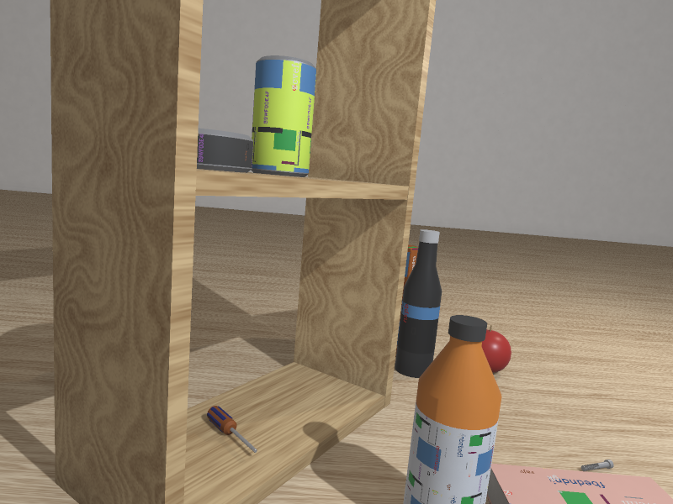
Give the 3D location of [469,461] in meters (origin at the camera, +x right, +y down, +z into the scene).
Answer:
(0.106, 0.166, 0.367)

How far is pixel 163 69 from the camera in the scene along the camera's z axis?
11.52 inches

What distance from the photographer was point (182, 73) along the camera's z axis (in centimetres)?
28.7

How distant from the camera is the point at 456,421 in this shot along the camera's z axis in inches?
14.28

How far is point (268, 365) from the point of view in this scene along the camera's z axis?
729 millimetres

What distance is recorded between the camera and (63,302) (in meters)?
0.391

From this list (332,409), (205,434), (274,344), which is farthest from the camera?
(274,344)

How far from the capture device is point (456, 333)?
37.5 cm

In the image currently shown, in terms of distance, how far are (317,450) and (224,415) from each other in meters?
0.109

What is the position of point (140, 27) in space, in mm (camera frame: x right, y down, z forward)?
(-128, -147, 302)

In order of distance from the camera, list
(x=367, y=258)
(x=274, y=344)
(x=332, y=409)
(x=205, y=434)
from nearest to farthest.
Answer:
(x=205, y=434) → (x=332, y=409) → (x=367, y=258) → (x=274, y=344)

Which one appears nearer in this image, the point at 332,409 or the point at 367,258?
the point at 332,409

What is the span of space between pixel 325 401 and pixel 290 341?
260 millimetres

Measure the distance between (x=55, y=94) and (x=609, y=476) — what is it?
0.613 metres

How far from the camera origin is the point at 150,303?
322 mm

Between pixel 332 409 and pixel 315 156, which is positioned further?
pixel 315 156

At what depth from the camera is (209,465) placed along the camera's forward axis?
0.447 m

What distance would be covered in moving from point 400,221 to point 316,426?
0.267 m

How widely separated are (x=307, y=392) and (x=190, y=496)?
9.07 inches

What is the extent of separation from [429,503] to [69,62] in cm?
45.0

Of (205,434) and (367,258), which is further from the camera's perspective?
(367,258)

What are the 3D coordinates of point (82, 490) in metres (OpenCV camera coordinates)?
(-0.219, 0.206, 0.400)

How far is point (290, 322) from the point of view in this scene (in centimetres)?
94.6
